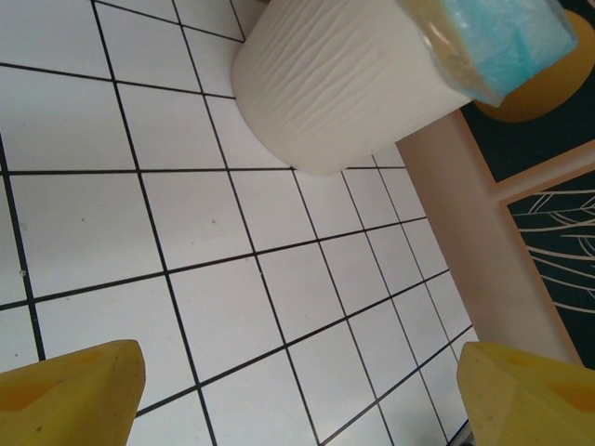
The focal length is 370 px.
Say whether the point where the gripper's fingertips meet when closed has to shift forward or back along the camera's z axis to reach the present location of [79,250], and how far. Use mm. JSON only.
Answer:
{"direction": "forward", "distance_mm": 193}

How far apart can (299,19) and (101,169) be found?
0.237m

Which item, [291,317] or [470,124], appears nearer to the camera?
[291,317]

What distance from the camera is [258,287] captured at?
38.0 centimetres

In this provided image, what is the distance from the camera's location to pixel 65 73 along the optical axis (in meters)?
0.333

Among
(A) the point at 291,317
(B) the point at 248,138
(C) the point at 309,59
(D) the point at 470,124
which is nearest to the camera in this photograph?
(C) the point at 309,59

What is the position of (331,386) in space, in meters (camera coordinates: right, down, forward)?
(0.038, 0.172, 0.392)

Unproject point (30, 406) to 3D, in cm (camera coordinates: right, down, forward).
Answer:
(-4.6, 3.1, 6.3)

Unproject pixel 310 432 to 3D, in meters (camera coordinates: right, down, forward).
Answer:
(0.014, 0.202, 0.355)

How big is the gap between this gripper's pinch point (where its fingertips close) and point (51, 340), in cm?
24.0

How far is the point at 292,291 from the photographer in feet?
1.332

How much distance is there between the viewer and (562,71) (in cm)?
56.0

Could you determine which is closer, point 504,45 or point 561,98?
point 504,45

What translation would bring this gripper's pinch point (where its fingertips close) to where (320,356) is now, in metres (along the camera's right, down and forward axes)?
(0.025, 0.108, 0.303)

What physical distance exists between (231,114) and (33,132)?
0.694 feet

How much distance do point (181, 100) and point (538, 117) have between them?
1.806ft

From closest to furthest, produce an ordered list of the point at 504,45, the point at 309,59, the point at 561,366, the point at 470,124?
the point at 561,366
the point at 504,45
the point at 309,59
the point at 470,124

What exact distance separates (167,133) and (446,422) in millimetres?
504

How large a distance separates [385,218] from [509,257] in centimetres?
24.8

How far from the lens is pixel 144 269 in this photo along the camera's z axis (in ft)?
1.029

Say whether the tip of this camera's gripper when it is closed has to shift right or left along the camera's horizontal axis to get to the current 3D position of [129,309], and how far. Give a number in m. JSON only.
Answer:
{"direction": "left", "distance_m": 0.135}

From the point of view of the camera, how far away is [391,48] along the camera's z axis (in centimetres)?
31.6

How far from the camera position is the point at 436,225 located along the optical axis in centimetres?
72.0

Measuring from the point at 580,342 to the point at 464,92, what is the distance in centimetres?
48.9

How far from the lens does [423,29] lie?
29.4 centimetres

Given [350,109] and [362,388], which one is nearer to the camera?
[350,109]

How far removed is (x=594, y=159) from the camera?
1.787 feet
